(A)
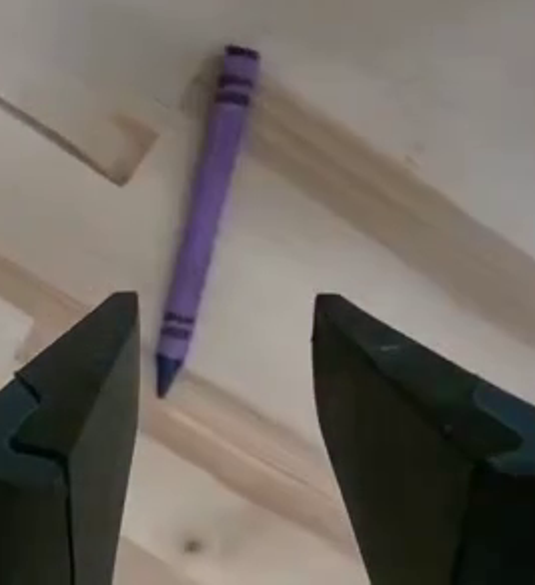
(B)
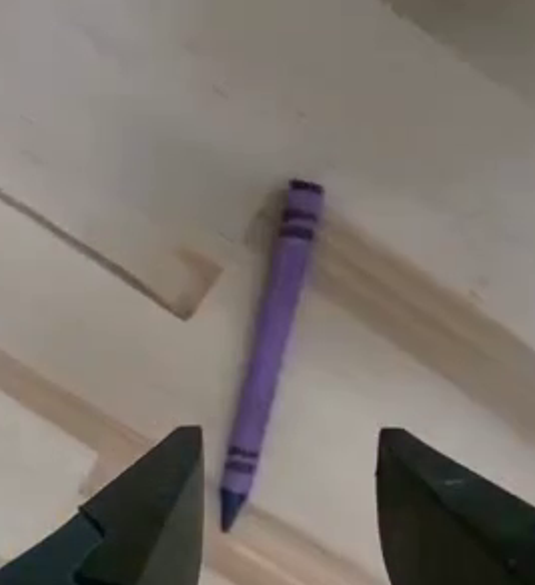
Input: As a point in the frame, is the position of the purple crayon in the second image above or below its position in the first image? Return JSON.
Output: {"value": "below"}
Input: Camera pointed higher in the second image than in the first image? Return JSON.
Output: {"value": "yes"}
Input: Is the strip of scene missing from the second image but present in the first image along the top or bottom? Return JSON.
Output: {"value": "bottom"}
